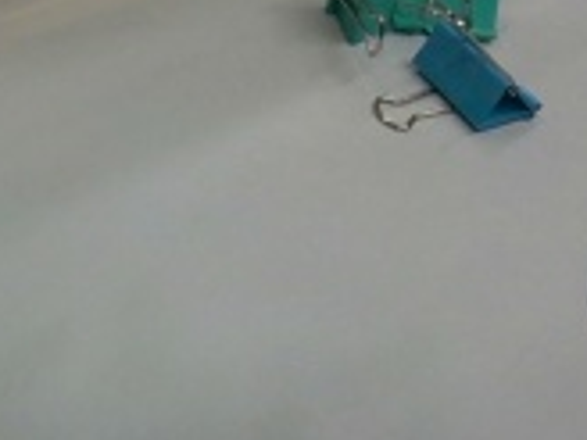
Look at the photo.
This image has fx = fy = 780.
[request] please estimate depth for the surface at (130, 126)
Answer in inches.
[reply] The surface at (130, 126) sits about 10.8 inches away.
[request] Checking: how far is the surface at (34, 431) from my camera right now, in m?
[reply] I'd say 0.200 meters.
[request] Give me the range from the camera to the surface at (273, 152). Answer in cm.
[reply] Close to 27.6 centimeters.
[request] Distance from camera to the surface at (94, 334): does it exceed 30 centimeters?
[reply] No.
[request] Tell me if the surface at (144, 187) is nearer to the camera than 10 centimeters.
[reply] No.
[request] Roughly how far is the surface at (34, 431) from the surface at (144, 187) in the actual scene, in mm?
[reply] ~89 millimeters
